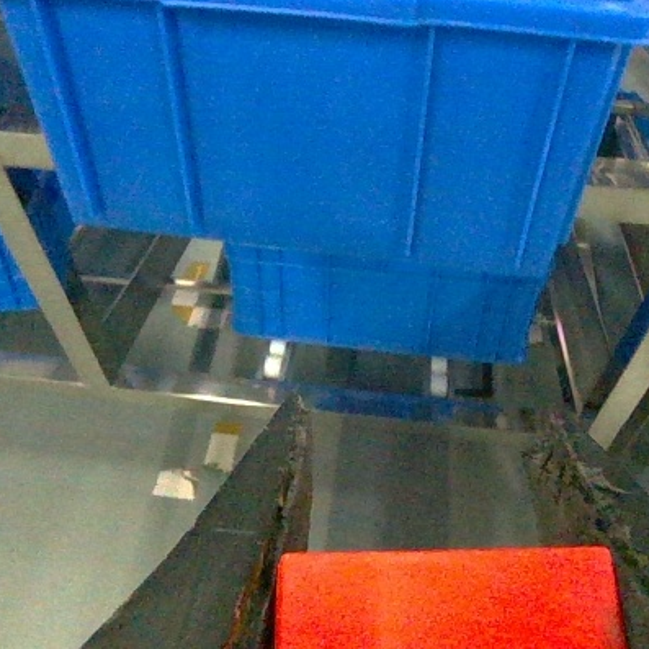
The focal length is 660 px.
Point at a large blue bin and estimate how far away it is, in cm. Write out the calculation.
Pixel: (327, 59)
Edge pixels: (3, 10), (616, 86)
Apparent size = √((616 - 3)² + (86 - 10)²) = 618 px
Real size ≈ 31.8 cm
Distance = focal length · real size / apparent size = 660 · 31.8 / 618 = 34.0 cm
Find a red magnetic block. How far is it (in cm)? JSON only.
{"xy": [535, 599], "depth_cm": 6.6}
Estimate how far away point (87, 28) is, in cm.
33.5
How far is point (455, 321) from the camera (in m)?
0.878
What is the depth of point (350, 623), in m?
0.064
